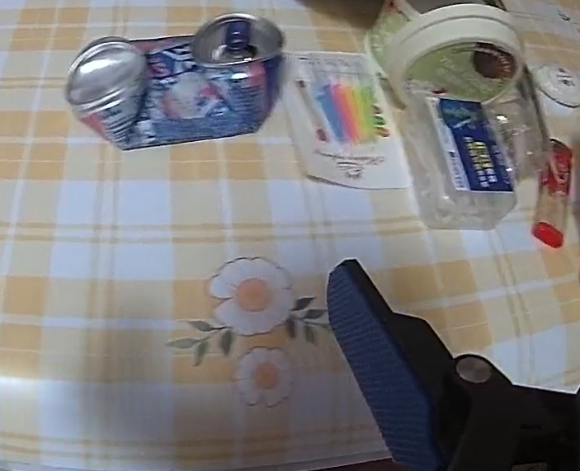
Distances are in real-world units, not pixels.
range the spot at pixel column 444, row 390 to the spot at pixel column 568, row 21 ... 51.2 cm
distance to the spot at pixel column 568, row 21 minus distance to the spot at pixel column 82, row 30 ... 15.0 cm
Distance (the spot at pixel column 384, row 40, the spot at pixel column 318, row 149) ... 9.9 cm
